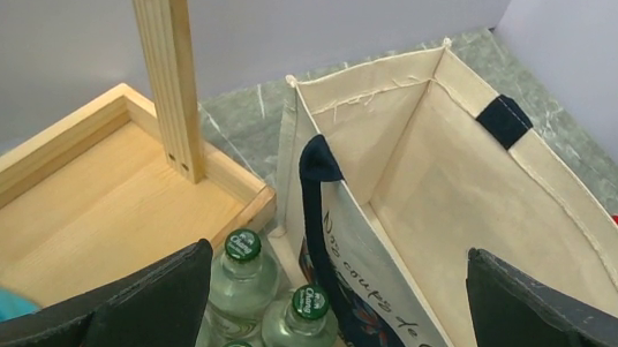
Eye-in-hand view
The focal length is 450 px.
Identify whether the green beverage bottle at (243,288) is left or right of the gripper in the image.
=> Left.
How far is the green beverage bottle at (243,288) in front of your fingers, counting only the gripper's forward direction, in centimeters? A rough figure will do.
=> 10 cm.
